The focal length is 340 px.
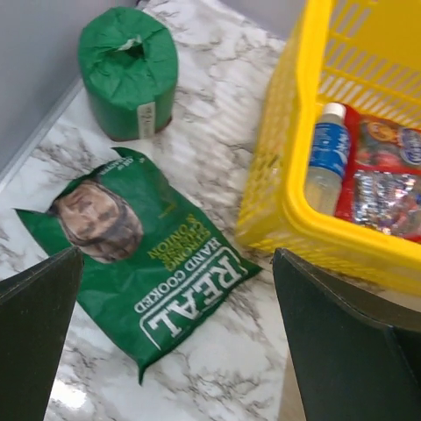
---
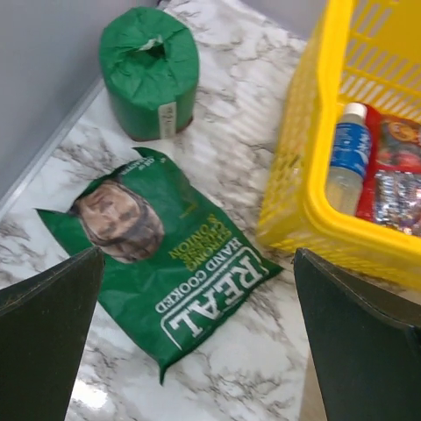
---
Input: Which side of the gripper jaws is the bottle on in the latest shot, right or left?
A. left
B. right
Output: B.
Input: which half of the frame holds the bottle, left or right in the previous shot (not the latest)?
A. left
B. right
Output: B.
